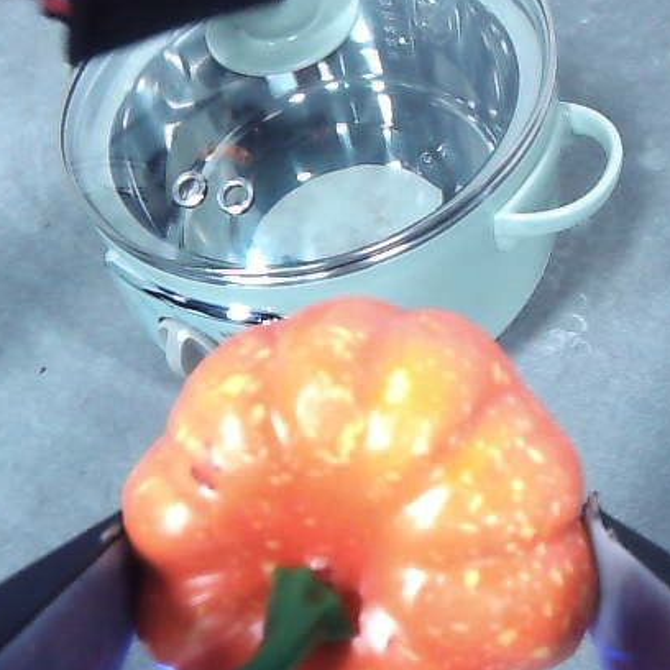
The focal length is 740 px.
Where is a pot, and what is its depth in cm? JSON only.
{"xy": [368, 271], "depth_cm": 30.6}
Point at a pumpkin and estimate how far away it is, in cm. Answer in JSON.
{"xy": [368, 500], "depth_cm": 9.9}
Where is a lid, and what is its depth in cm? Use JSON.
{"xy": [317, 138], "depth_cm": 48.9}
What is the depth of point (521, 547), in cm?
9.8
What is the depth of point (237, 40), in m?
0.333
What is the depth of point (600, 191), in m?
0.316
